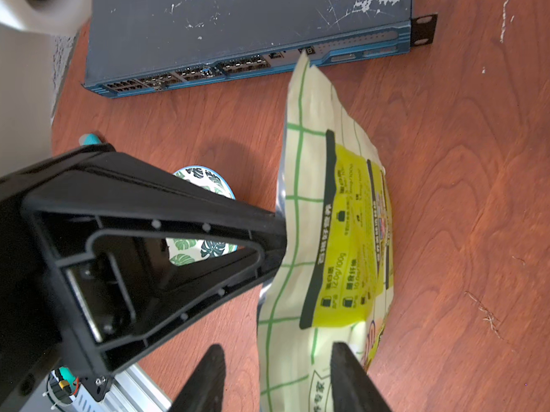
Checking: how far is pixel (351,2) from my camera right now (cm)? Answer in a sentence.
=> Pixel (351,2) sits about 26 cm away.
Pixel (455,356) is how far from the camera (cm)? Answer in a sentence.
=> It's roughly 25 cm from the lens.
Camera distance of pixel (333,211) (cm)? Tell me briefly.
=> 12 cm.
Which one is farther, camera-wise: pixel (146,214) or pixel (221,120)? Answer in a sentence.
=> Pixel (221,120) is farther.
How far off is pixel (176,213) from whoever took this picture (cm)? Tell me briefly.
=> About 10 cm from the camera.
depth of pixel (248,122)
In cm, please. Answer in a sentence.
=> It's about 35 cm away.
